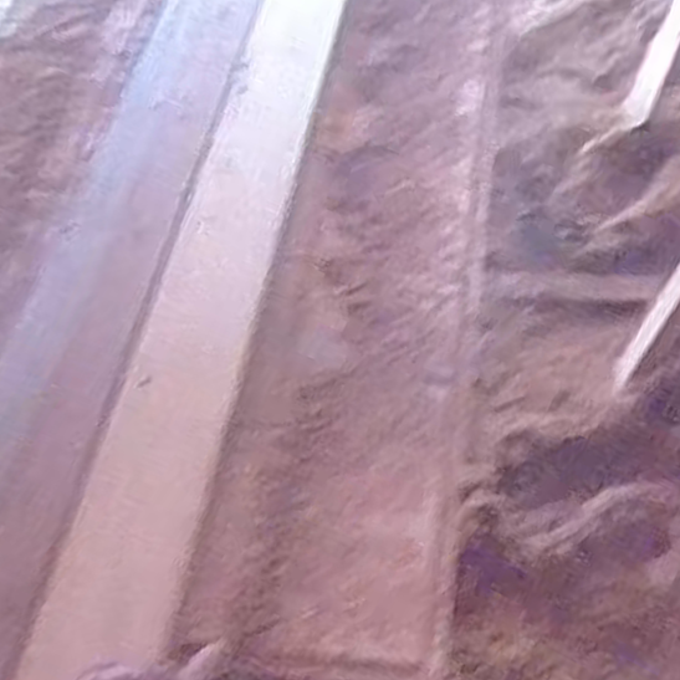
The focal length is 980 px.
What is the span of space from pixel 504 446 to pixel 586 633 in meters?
0.308

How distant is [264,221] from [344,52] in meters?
0.263

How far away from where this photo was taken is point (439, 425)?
828 millimetres

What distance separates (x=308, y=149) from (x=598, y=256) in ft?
2.896

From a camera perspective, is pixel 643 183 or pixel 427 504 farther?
pixel 643 183

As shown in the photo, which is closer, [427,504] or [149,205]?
[427,504]

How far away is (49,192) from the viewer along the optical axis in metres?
1.010

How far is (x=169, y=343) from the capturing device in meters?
0.851

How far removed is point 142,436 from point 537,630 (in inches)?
31.72

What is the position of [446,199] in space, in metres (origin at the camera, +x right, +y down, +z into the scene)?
(0.108, -0.141, 0.980)

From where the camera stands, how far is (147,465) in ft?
2.547

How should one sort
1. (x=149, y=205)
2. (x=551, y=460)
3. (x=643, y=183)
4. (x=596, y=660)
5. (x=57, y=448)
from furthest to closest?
(x=643, y=183) → (x=551, y=460) → (x=596, y=660) → (x=149, y=205) → (x=57, y=448)

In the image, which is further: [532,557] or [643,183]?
[643,183]

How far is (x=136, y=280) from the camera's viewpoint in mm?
888

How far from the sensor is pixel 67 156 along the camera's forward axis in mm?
1041

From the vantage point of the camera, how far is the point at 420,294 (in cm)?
90.7

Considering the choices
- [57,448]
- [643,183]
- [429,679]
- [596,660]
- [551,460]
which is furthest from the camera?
[643,183]

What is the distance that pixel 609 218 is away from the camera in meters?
1.744

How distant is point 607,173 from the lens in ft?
5.824

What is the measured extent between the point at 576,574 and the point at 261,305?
2.485 feet

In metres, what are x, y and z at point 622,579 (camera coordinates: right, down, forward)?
(0.409, 0.348, 1.375)

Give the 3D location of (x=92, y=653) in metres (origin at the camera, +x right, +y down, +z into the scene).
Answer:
(-0.168, 0.215, 0.682)

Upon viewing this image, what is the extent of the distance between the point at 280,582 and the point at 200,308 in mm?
264
